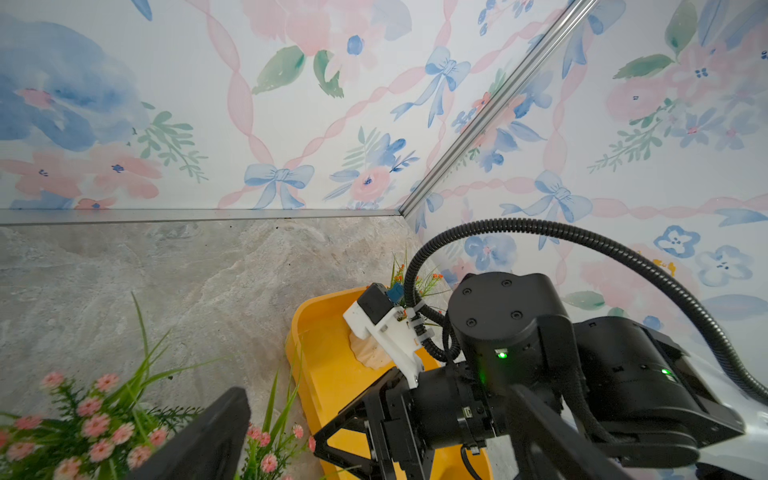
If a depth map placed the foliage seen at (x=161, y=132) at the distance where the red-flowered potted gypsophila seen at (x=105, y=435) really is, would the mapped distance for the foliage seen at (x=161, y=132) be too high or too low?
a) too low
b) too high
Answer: a
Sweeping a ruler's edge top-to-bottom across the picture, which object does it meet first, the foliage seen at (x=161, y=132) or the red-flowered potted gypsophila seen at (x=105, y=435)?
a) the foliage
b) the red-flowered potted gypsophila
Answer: a
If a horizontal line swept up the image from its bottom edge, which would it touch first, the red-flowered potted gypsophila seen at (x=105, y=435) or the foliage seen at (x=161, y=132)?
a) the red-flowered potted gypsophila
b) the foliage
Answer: a
